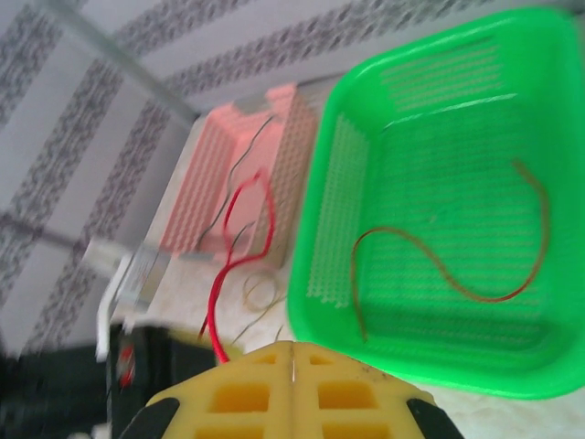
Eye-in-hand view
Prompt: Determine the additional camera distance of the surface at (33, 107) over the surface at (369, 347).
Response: 12.3in.

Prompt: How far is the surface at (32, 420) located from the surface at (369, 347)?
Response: 10.9in.

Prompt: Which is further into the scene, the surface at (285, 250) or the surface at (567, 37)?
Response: The surface at (285, 250).

